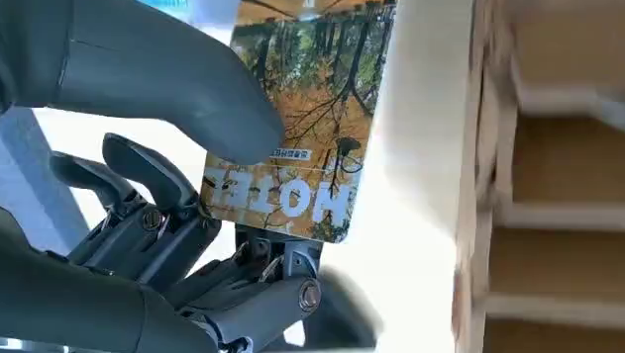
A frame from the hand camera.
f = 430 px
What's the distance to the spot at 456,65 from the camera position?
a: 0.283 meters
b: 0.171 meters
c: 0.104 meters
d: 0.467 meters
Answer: b
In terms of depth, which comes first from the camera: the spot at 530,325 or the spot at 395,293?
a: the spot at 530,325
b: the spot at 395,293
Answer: a
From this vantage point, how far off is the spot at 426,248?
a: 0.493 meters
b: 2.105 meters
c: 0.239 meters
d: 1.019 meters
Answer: c
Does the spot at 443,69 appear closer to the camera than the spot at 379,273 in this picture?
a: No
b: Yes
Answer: b
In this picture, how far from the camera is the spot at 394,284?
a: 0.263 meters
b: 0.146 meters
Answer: a
